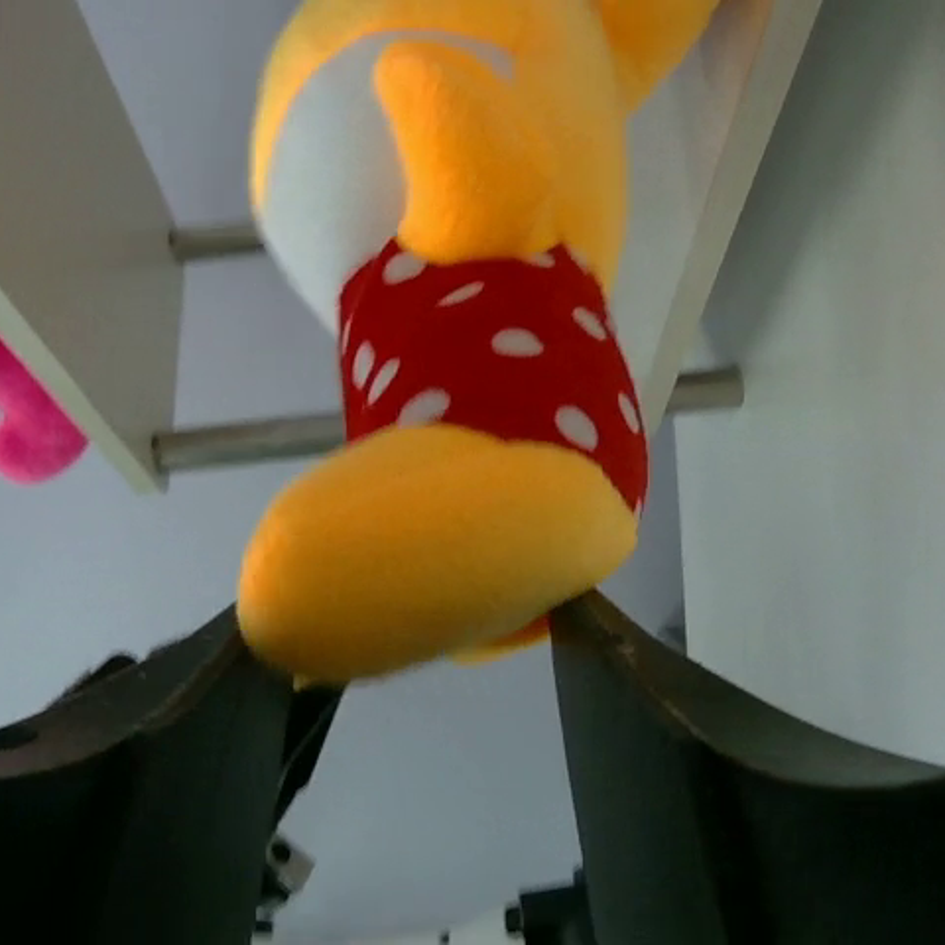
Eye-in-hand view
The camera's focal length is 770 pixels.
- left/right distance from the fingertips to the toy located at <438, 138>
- 3 mm right
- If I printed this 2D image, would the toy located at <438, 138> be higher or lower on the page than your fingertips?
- higher
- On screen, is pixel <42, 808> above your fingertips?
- no
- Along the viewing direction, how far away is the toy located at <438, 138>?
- 135 mm
